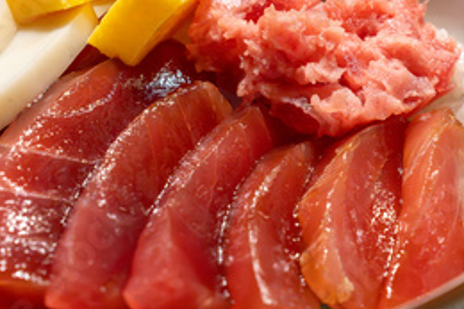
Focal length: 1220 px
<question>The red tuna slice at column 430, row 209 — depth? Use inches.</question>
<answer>roughly 11.8 in</answer>
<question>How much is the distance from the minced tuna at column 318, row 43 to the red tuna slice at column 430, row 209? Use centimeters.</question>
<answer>roughly 5.5 cm</answer>
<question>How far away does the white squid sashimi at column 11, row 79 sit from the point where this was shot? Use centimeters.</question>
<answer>roughly 32.2 cm</answer>
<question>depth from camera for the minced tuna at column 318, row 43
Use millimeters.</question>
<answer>roughly 324 mm</answer>
